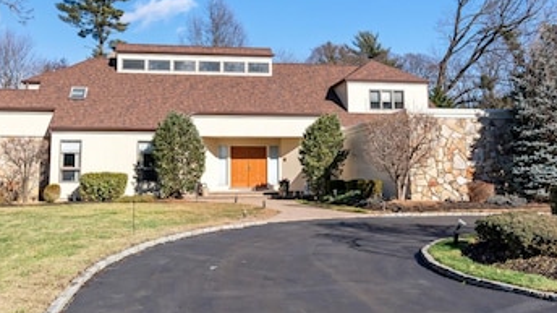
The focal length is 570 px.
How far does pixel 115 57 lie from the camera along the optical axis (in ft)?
93.3

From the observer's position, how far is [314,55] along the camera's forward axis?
5129 centimetres

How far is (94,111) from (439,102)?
20.0 metres

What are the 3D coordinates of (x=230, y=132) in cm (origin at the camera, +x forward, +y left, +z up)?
(2546, 216, 112)

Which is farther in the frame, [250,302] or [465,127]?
[465,127]

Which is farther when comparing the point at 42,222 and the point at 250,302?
the point at 42,222

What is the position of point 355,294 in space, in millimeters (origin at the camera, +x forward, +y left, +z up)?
(8136, -1051, -1881)

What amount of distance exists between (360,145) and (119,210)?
9827mm

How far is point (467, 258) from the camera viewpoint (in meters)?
10.4

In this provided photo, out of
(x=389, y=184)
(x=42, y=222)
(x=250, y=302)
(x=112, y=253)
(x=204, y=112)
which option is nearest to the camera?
(x=250, y=302)

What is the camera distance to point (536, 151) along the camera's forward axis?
2136 cm

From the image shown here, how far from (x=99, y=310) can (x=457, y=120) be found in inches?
698

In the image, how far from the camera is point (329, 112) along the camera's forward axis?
2652cm

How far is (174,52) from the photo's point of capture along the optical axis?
28.3 m

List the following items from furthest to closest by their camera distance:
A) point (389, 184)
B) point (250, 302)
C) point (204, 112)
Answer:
point (204, 112)
point (389, 184)
point (250, 302)

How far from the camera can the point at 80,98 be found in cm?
2525

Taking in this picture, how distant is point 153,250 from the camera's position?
11.8 m

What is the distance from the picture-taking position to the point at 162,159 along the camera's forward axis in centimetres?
2253

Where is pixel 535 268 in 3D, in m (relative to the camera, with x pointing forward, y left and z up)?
(9.28, -3.99, -1.72)

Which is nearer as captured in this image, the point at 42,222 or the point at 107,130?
the point at 42,222

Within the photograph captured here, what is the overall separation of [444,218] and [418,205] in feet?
6.89

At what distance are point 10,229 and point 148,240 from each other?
426cm

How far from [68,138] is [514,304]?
19.6 metres
